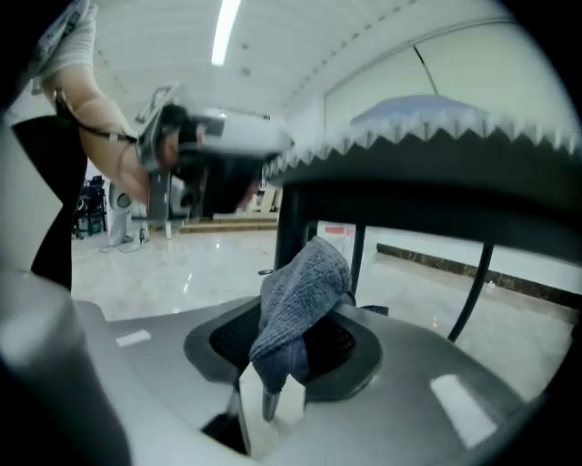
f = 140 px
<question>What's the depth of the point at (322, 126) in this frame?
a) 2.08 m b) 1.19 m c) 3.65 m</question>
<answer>a)</answer>
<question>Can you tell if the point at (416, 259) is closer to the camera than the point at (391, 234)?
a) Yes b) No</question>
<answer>a)</answer>
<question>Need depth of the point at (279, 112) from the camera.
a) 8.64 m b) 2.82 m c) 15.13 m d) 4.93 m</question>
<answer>b)</answer>
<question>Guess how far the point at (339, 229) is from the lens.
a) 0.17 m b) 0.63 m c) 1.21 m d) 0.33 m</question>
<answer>c)</answer>
